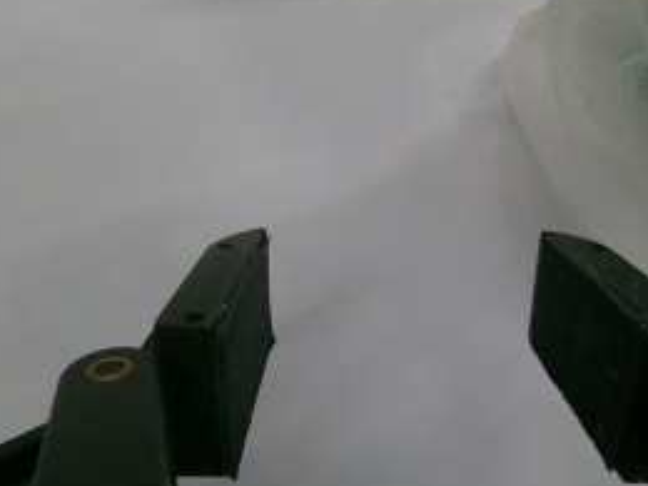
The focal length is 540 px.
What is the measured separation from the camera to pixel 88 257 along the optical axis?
13.9cm

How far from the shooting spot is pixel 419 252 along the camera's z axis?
0.531 ft

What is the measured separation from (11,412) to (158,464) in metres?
0.086

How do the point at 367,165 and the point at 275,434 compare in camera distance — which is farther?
the point at 367,165

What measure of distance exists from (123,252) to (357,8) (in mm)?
120

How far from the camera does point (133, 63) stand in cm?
16.4

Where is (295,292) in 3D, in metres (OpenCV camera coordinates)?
(-0.008, 0.014, 0.148)

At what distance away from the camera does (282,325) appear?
0.473ft

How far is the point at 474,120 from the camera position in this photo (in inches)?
7.37

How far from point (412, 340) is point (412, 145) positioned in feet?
0.213

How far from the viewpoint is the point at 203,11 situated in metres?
0.178

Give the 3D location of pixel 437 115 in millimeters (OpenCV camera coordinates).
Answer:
(39, -43, 185)

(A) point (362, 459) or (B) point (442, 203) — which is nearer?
(A) point (362, 459)

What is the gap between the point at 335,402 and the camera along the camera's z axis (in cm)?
13.8

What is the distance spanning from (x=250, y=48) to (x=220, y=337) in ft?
0.422

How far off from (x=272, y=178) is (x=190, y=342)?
0.309 ft

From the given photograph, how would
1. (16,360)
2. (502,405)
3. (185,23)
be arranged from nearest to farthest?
(16,360), (502,405), (185,23)

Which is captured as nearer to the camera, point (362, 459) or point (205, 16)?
point (362, 459)

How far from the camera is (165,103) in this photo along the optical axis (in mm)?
162

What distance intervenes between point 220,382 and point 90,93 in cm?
11.6

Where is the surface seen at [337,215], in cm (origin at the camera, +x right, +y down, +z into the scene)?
(0.4, -0.8, 16.1)

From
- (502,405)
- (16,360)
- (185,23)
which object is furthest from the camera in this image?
(185,23)

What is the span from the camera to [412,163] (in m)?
0.175
